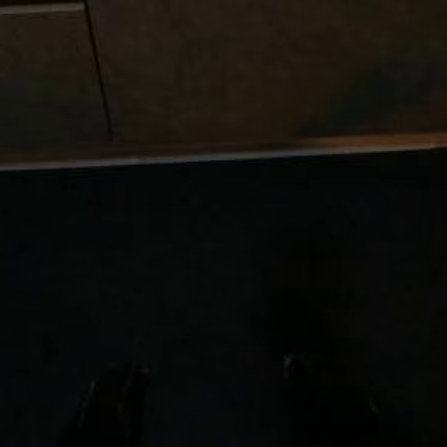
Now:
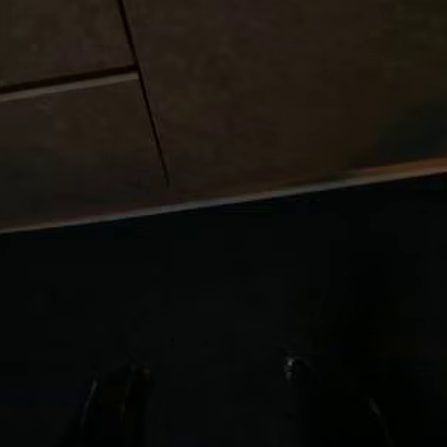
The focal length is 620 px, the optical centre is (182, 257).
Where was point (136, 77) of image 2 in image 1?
[82, 7]
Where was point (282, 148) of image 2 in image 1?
[232, 107]
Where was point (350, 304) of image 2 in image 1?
[285, 275]
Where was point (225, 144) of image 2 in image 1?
[172, 96]
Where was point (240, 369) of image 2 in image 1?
[170, 333]
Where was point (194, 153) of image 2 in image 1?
[140, 102]
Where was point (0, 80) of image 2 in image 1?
out of view
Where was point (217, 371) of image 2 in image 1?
[146, 333]
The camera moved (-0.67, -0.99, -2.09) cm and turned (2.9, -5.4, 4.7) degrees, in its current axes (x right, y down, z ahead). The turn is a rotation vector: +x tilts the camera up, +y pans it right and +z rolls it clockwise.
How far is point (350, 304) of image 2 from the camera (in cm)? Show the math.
Same point in image 1: (285, 275)
Lens distortion: small
With the camera's turn undone = (285, 275) rotated by (-2.9, 5.4, -4.7) degrees = (349, 296)
Disparity in y = 296 − 304 = -8 px, too small to triangulate
Depth ≈ 71.7 cm
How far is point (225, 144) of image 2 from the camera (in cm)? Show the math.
Same point in image 1: (172, 96)
Lens distortion: small
With the camera's turn undone = (172, 96) rotated by (-2.9, 5.4, -4.7) degrees = (218, 128)
Disparity in y = 128 − 144 = -16 px
Pixels from centre = 128 − 257 = -129 px
Depth = (focal length × move down − pixels from centre × move ahead) / disparity = (620 × (-0.99) − (-129) × (-2.09)) / (-16) = (-613.8 − 269.61) / (-16) = -883.41 / (-16) = 55.2 cm
